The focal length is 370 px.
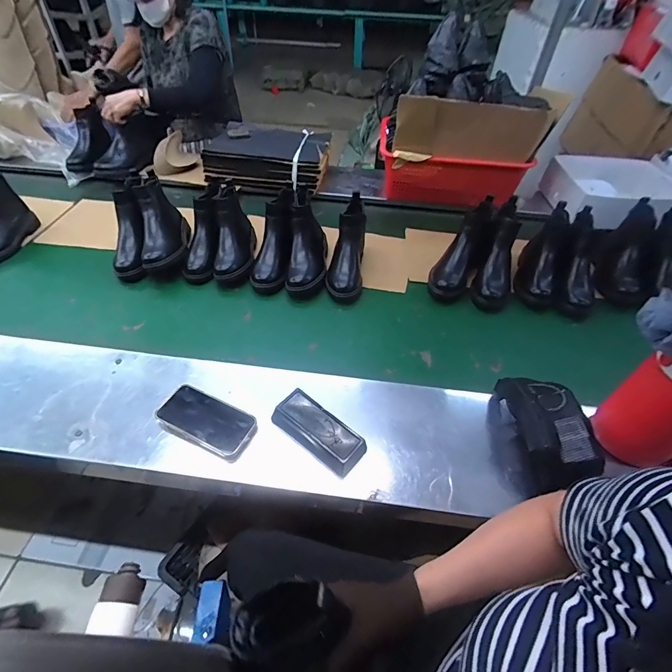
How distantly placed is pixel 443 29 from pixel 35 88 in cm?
149.2

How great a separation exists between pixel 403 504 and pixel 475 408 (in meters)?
0.23

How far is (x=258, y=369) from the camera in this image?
71.5 centimetres

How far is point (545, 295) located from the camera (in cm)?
88.8

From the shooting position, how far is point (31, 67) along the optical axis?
1.39 meters

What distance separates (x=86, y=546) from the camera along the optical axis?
1.14 metres

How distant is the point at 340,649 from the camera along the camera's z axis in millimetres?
373

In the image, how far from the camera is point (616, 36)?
1.37 metres

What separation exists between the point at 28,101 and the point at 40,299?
0.95 meters

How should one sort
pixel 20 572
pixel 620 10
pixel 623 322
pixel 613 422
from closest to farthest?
pixel 613 422
pixel 623 322
pixel 20 572
pixel 620 10

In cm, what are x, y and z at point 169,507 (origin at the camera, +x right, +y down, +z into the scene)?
(-58.2, 60.1, 126.7)

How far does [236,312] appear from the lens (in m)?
0.85

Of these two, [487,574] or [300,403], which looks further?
[300,403]

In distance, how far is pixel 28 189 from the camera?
1.24 meters

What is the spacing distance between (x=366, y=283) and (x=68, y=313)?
73.9cm

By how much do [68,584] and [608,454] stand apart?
4.701 ft

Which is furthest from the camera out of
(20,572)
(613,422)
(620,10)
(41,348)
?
(620,10)

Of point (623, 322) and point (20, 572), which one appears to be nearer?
point (623, 322)

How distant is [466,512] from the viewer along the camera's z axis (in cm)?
55.6

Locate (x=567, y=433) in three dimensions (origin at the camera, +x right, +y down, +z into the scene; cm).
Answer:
(36.6, 15.4, 59.1)

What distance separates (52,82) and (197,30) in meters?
0.78

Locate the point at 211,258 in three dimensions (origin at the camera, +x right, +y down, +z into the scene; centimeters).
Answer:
(-30.9, -19.0, 92.0)

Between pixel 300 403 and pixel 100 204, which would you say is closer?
pixel 300 403
